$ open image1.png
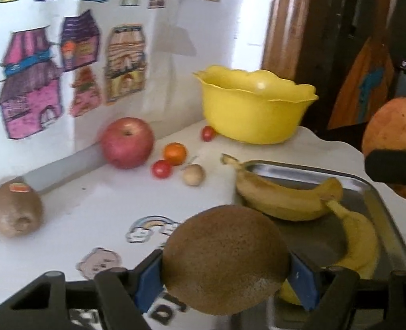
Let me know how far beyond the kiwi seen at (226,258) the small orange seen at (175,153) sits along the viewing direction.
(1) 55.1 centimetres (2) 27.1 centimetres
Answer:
2
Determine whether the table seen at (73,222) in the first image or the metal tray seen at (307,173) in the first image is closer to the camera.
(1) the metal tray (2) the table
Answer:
2
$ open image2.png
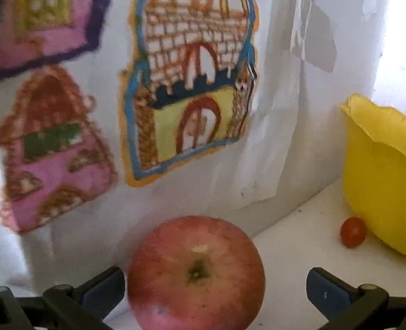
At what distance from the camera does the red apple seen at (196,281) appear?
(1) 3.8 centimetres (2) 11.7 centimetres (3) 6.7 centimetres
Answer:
2
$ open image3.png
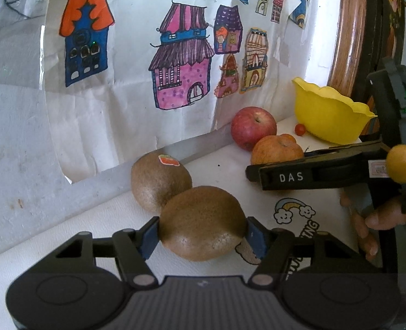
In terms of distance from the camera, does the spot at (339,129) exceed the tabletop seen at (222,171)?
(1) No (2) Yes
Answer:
2
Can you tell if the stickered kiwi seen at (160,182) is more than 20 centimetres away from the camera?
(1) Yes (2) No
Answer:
2
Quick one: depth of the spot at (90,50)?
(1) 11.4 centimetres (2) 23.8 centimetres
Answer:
1
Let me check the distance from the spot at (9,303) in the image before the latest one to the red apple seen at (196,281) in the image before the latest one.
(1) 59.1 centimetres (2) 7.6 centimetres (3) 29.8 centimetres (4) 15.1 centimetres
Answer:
2
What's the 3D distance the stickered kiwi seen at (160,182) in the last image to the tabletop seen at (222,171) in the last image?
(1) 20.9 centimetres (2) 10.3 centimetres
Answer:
2
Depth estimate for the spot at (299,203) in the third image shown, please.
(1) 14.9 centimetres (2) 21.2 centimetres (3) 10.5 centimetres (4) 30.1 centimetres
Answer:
2
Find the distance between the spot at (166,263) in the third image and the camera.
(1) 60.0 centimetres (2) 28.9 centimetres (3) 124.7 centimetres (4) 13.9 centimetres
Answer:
4
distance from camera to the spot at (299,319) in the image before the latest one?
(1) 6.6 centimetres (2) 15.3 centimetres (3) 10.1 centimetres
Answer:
2
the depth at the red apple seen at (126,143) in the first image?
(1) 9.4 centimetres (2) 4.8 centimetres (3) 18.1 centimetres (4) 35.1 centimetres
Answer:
4
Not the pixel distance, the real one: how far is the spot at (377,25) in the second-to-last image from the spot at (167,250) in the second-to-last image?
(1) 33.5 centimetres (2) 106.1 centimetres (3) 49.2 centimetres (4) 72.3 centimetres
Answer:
1
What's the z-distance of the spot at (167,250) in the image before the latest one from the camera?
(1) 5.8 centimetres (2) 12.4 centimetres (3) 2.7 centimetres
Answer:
2
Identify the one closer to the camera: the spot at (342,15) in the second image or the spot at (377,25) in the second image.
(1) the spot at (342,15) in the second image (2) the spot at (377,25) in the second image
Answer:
1
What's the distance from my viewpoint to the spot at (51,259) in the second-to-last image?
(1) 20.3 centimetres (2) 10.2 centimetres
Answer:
2
